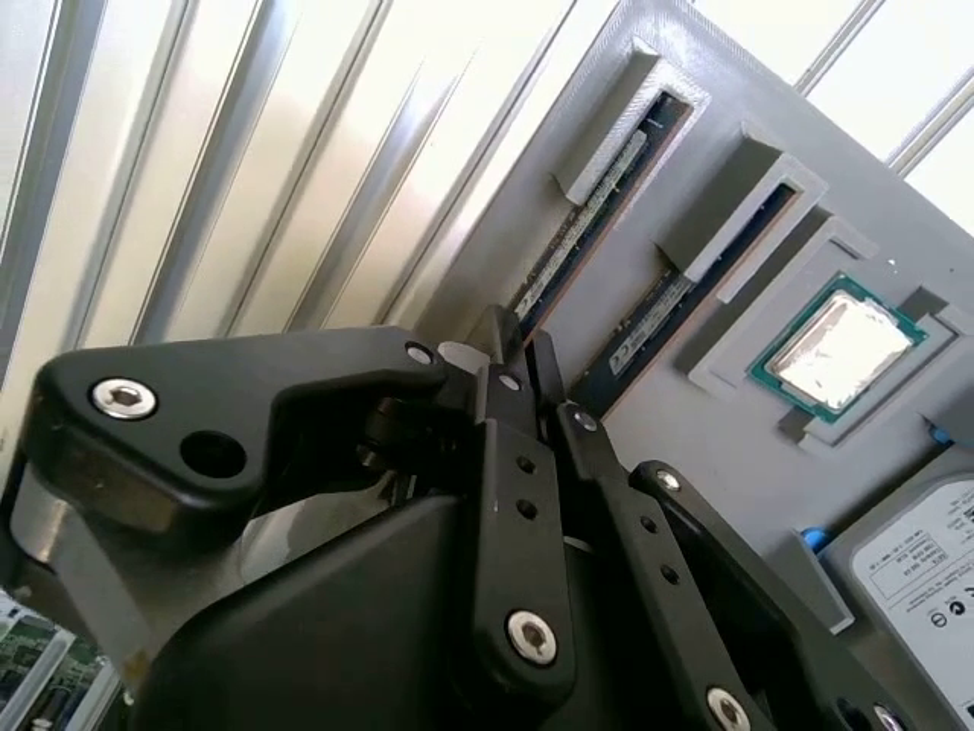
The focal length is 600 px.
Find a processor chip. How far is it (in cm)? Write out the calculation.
Pixel: (846, 338)
Opposite edges: (791, 401), (882, 304)
Apparent span = sqrt((882 - 791)^2 + (401 - 304)^2) = 133 px
Actual span ≈ 3.6 cm
Depth = focal length * actual span / apparent span = 600 * 3.6 / 133 = 16.2 cm
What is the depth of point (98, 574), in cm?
6.1
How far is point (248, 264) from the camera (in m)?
0.174
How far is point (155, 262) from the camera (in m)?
0.174
